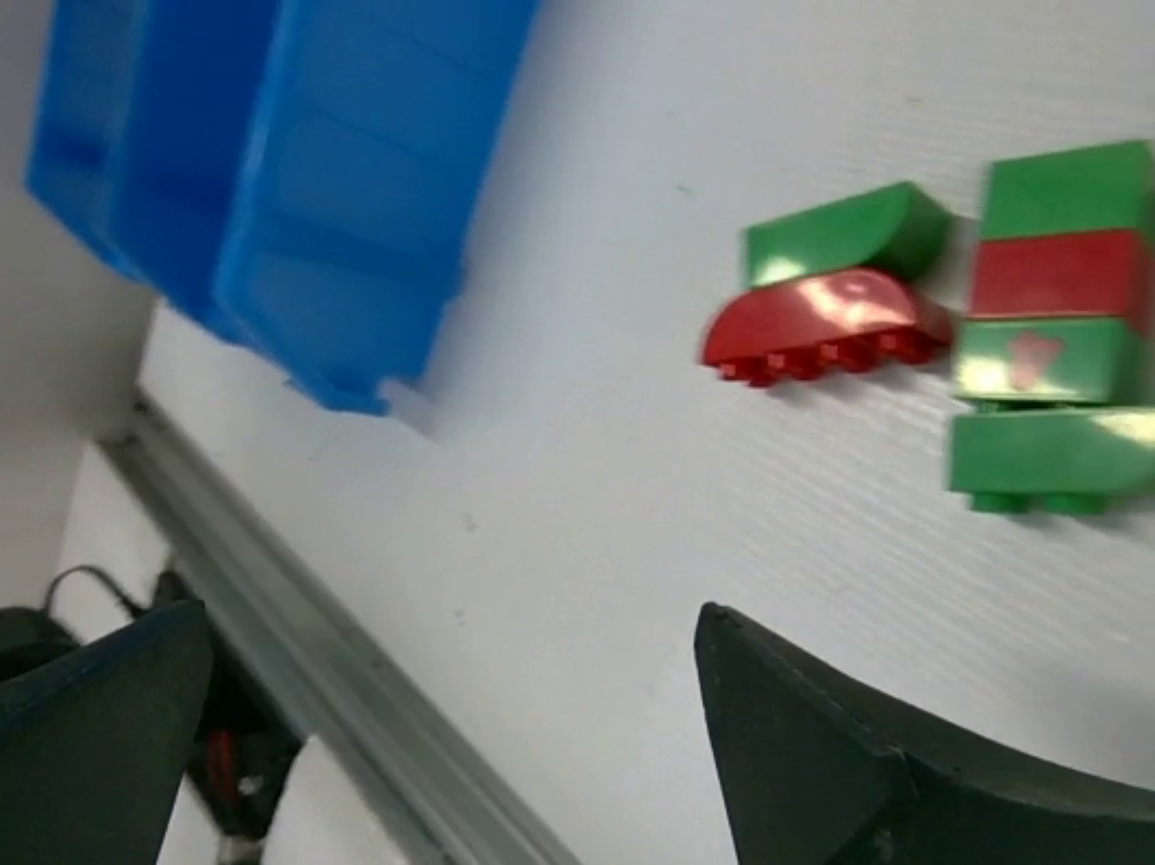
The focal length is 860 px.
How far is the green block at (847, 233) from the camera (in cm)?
22.6
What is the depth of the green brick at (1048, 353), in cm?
19.4
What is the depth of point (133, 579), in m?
0.634
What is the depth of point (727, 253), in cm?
28.9
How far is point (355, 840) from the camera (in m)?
0.422
